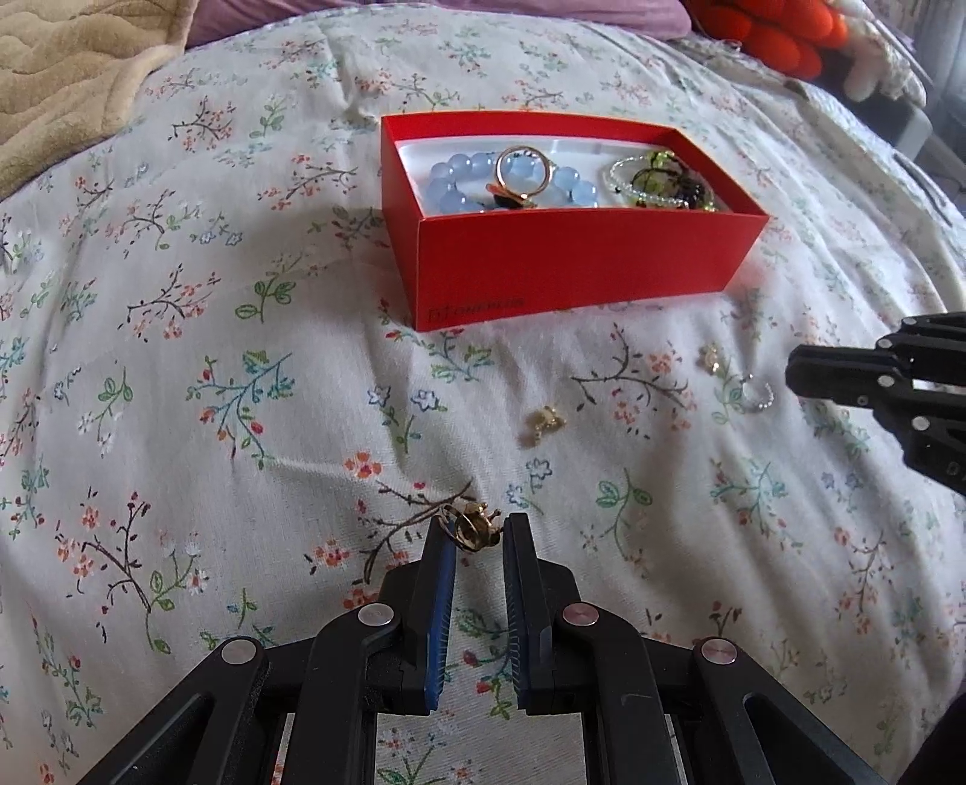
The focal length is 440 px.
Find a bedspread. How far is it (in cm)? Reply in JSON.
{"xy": [233, 434], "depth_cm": 14.2}
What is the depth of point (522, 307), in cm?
18.7
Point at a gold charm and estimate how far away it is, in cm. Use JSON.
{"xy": [477, 529], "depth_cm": 12.3}
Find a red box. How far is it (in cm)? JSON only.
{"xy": [498, 262], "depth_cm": 16.1}
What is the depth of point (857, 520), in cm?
15.4
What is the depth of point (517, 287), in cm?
17.6
